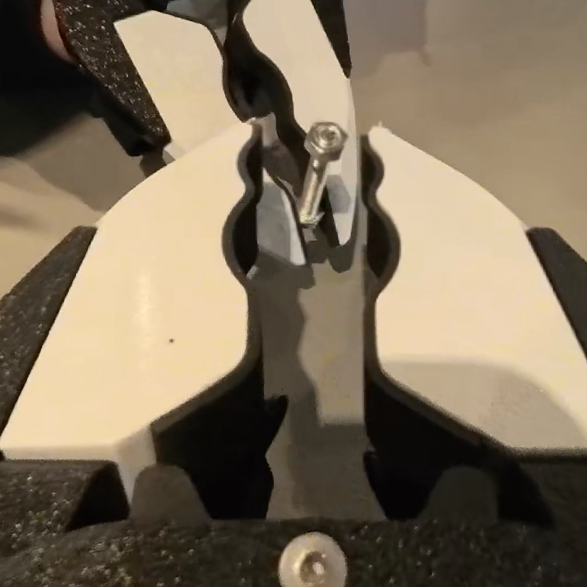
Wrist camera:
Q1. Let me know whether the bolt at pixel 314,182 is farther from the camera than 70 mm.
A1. Yes

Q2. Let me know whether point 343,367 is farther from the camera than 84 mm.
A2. Yes

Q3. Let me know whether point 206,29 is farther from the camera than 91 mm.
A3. Yes

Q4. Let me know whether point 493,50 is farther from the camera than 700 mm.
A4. No

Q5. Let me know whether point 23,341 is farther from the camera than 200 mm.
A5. No

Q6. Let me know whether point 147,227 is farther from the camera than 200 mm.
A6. No

